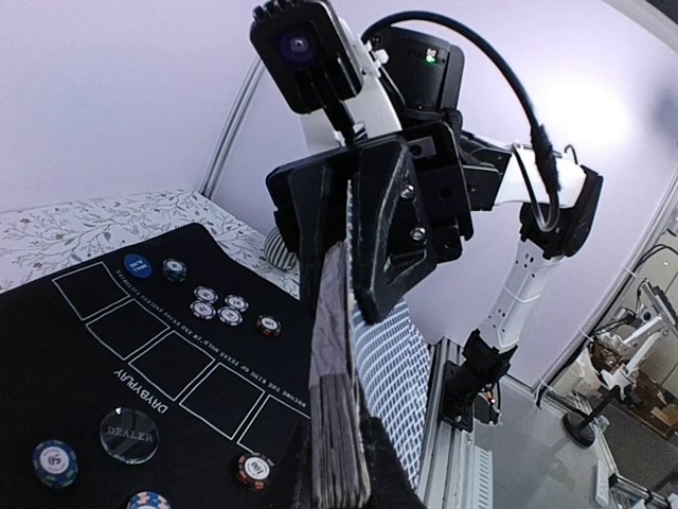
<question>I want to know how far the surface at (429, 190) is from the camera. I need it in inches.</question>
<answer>Roughly 7 in.</answer>
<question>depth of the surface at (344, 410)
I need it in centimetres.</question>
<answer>Roughly 7 cm.</answer>
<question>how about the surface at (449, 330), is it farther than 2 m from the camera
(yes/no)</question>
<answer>No.</answer>
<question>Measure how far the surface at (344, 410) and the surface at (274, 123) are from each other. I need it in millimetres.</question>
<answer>Roughly 888 mm.</answer>
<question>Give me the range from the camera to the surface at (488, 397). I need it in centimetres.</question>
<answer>Roughly 64 cm.</answer>
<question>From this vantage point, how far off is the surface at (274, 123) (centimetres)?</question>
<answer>Roughly 87 cm.</answer>
